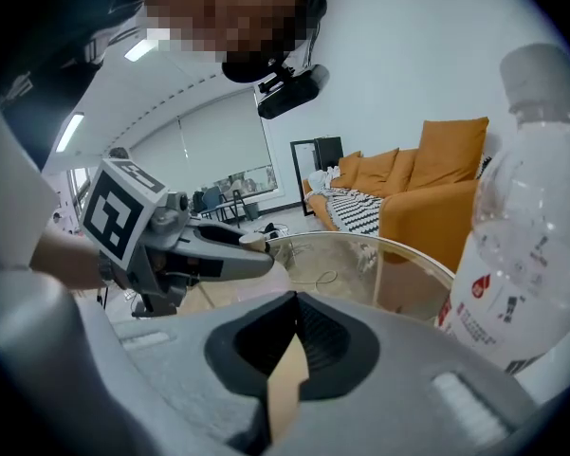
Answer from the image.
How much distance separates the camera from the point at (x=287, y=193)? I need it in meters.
2.9
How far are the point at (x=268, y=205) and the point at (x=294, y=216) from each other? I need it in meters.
0.8
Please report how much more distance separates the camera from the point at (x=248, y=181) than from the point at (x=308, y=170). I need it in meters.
1.0
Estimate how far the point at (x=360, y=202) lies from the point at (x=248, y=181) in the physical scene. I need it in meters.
2.6
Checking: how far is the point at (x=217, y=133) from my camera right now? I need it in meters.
2.5
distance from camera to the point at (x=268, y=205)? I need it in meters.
3.0
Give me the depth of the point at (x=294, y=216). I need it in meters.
2.4
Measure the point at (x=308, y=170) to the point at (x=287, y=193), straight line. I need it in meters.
1.0
